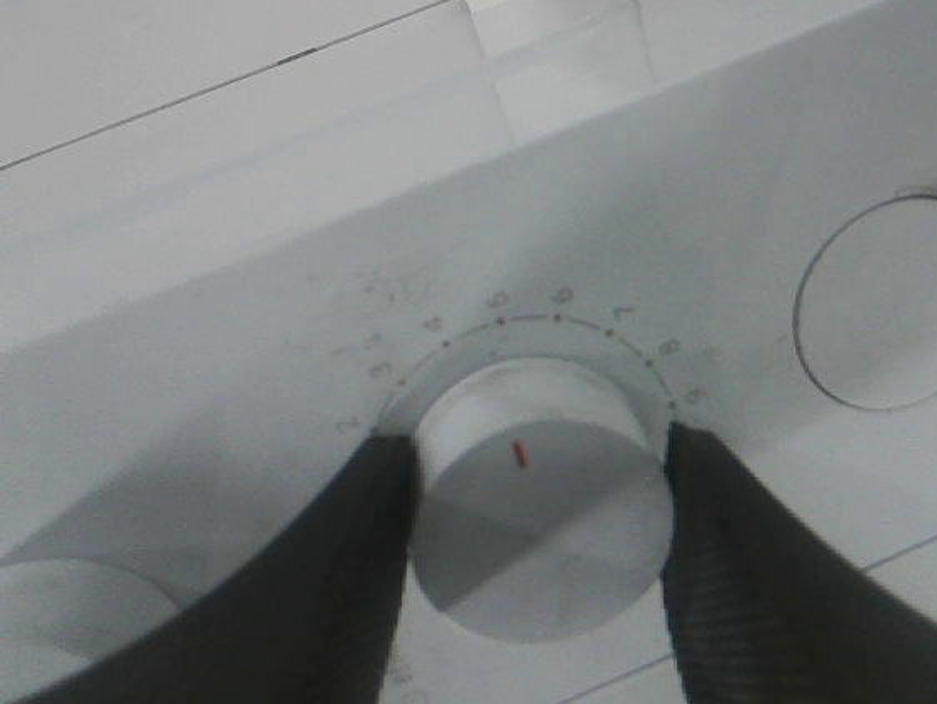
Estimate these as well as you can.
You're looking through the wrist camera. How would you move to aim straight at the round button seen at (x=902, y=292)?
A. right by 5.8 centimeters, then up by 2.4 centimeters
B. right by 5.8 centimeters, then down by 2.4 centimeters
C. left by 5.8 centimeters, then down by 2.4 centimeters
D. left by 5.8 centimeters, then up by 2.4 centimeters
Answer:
A.
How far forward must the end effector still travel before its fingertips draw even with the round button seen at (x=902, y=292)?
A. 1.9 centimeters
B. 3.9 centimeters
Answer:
A.
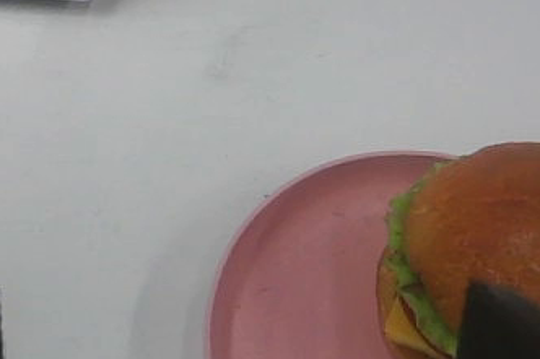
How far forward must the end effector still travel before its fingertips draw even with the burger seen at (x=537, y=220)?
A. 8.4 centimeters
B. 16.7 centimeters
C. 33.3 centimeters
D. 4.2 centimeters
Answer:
B.
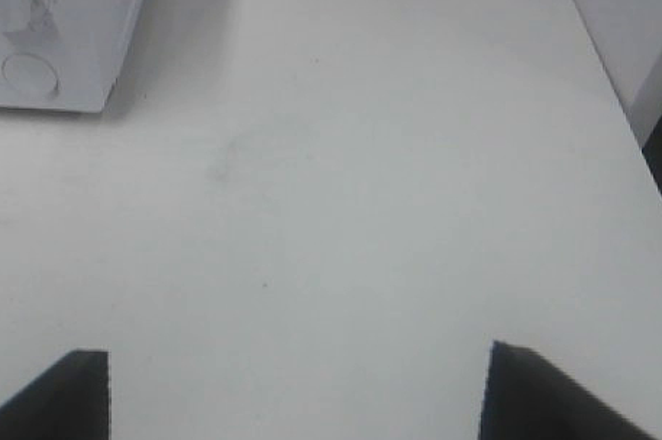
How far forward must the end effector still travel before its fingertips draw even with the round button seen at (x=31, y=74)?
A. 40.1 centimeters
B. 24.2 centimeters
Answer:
A.
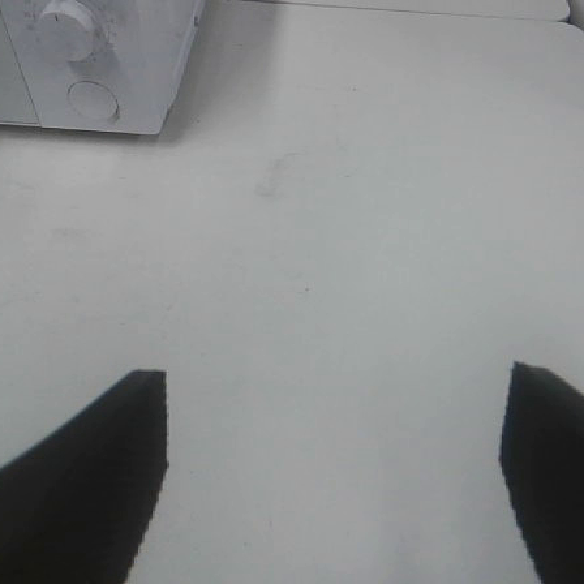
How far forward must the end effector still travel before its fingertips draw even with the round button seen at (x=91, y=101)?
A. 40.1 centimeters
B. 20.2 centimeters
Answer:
A.
